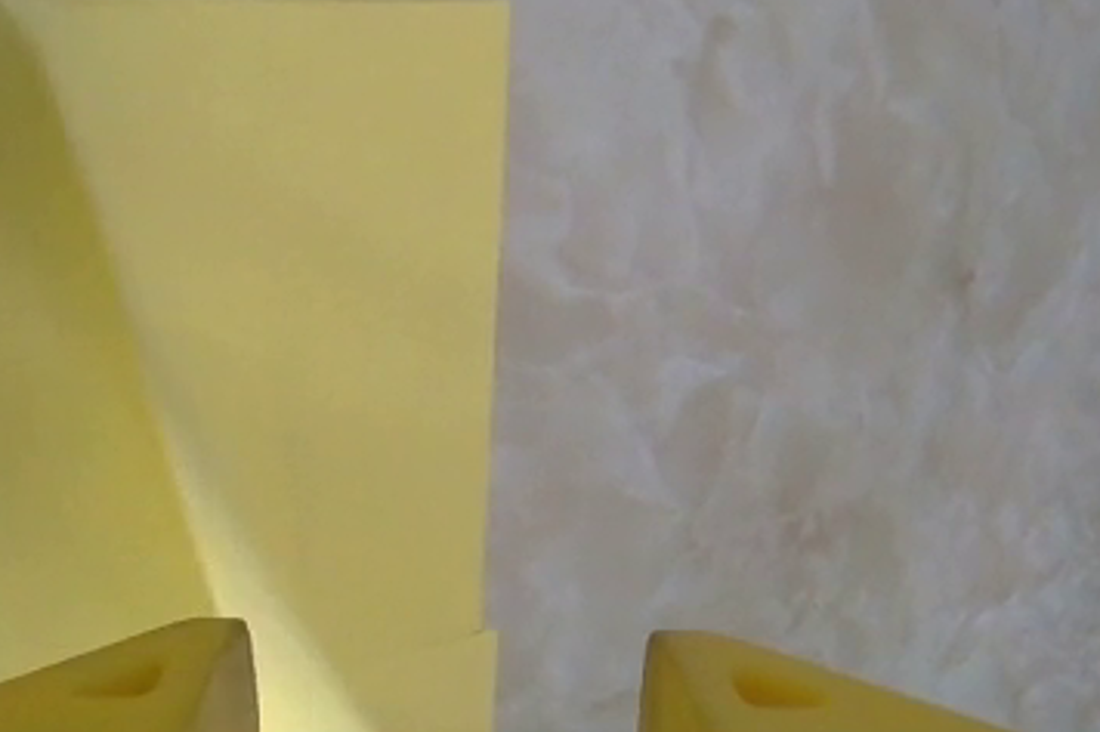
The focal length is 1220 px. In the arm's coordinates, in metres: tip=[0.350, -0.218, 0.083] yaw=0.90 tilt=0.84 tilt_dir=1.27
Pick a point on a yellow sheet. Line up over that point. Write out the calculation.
Yellow sheet: pixel (146, 251)
Going straight down, the gripper lands at: (23, 466)
Gap right in the picture ≈ 0.016 m
Gap up in the picture ≈ 0.023 m
Picture right, in the arm's axes = (cos(yaw), sin(yaw)) = (cos(0.90), sin(0.90)) = (0.622, 0.783)
Picture up, in the arm's axes = (-sin(yaw), cos(yaw)) = (-0.783, 0.622)
Move = gap right × picture right + gap up × picture up = 0.016 × (0.622, 0.783) + 0.023 × (-0.783, 0.622) = (-0.008, 0.027) m
Goal = tip + move = (0.350, -0.218) + (-0.008, 0.027) = (0.342, -0.191) m
Distance to move = √((-0.008)² + 0.027²) = 0.028 m
Lined up to begin with (within 0.02 m)? 0.028 ≥ 0.02, so no
